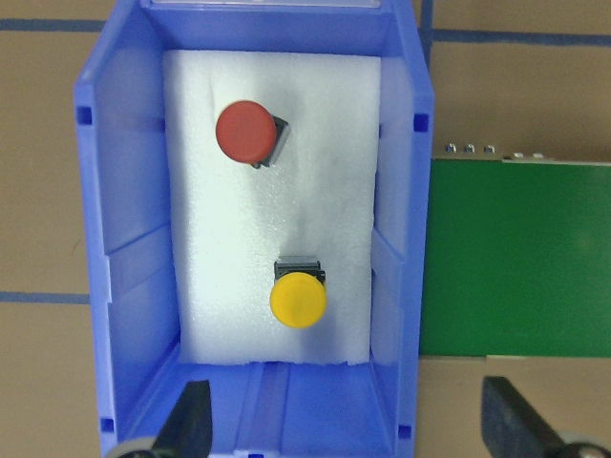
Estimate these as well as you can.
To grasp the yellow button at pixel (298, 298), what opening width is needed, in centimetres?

3.8 centimetres

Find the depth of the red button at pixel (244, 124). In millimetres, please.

285 millimetres

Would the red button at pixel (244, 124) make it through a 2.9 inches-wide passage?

yep

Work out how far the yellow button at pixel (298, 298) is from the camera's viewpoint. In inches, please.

11.9 inches

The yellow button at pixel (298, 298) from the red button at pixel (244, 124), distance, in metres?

0.120 metres

